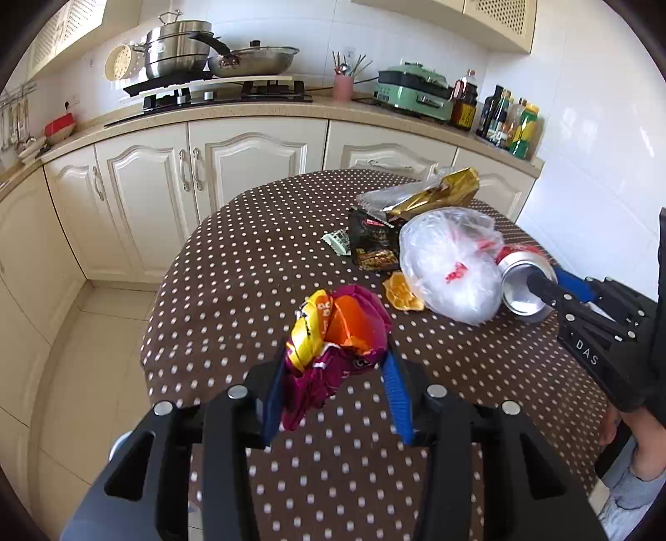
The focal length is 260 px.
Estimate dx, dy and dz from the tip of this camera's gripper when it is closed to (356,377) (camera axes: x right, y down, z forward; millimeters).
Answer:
(14, 28, 24)

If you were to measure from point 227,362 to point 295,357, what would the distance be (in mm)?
79

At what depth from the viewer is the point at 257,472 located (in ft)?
0.335

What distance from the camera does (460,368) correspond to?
0.165 meters

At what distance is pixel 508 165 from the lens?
26.87 inches

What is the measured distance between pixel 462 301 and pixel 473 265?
1.31 inches

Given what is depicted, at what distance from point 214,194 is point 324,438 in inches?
30.36

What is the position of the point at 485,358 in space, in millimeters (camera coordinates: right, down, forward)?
(122, 64, 175)

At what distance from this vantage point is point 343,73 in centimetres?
80.1

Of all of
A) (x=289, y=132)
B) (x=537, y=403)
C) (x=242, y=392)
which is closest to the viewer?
(x=242, y=392)

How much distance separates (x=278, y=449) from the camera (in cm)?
11.4

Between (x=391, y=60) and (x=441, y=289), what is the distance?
1187 mm

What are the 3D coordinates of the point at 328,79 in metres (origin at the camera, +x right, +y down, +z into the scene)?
(-0.030, -0.871, 0.874)

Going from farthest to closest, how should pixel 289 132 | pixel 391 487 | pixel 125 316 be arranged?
pixel 125 316
pixel 289 132
pixel 391 487

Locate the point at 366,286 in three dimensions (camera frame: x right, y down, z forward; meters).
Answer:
(0.027, 0.007, 0.217)

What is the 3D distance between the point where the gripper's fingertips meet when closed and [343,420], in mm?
48

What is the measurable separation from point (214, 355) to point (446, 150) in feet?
2.587

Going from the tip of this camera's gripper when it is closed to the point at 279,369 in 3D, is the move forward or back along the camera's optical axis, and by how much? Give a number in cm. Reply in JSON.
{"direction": "back", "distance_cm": 4.1}

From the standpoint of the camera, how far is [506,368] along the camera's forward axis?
0.551 feet

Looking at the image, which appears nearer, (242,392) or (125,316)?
(242,392)

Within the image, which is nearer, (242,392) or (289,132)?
(242,392)

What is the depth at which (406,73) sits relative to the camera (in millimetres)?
600

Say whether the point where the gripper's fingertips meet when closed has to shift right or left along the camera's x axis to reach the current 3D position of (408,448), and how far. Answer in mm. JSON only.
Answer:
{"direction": "right", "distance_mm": 43}

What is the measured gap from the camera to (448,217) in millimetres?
206

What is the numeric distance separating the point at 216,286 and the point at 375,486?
0.593 feet

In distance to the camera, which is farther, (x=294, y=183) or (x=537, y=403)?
(x=294, y=183)

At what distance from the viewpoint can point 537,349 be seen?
184 mm
